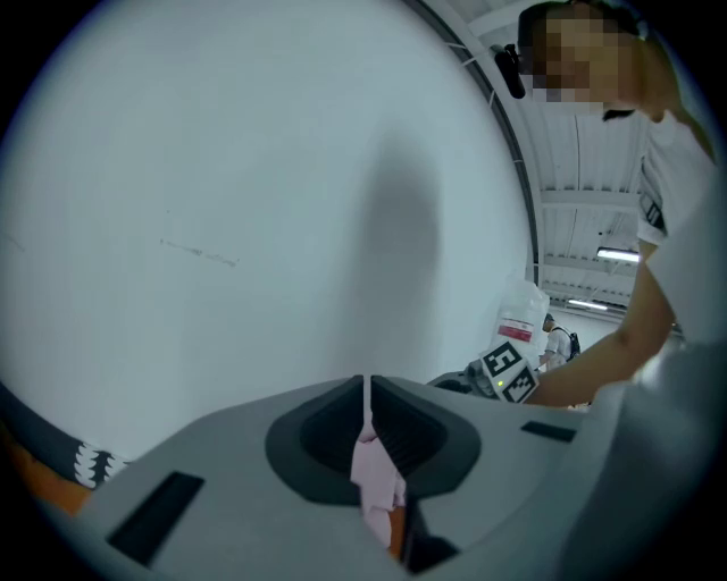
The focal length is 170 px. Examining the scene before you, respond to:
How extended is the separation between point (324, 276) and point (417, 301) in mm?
228

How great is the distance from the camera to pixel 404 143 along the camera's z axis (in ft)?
1.011

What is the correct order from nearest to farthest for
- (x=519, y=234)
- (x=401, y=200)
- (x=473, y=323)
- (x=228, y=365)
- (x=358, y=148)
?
1. (x=228, y=365)
2. (x=358, y=148)
3. (x=401, y=200)
4. (x=473, y=323)
5. (x=519, y=234)

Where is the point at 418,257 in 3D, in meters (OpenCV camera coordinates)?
(0.121, -0.077, 0.366)

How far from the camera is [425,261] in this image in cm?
38.2

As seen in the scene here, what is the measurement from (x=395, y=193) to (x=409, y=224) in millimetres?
69

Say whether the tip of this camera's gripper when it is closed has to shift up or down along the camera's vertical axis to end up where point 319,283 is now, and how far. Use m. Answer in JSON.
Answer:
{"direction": "up", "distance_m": 0.066}

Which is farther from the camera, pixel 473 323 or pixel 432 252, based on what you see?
pixel 473 323

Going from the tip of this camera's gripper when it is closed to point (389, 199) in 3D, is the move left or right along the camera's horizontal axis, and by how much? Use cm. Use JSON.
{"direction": "right", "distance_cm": 4.0}

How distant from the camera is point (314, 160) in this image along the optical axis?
0.211 metres

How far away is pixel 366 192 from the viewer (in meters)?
0.270

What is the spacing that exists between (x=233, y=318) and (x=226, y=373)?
0.257 ft

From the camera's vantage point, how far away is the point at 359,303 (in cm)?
28.9

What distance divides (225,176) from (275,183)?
0.064m

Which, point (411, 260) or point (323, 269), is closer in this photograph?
point (323, 269)

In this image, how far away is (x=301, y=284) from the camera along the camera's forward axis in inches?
8.98

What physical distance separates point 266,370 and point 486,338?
3.134 ft

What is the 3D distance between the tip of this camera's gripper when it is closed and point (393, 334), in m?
0.245

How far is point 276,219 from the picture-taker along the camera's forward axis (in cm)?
19.8

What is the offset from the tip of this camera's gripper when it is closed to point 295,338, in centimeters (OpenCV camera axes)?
(-10.5, 1.4, 12.2)

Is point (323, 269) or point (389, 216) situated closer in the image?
point (323, 269)

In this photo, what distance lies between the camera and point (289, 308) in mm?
222

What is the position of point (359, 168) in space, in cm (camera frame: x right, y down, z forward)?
(-0.7, -21.1, 25.6)

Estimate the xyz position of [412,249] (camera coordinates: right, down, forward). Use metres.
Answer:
(0.105, -0.091, 0.351)

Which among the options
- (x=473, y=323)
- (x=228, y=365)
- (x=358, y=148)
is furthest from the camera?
(x=473, y=323)

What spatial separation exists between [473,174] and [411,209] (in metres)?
0.453

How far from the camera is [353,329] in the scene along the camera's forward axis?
0.289 m
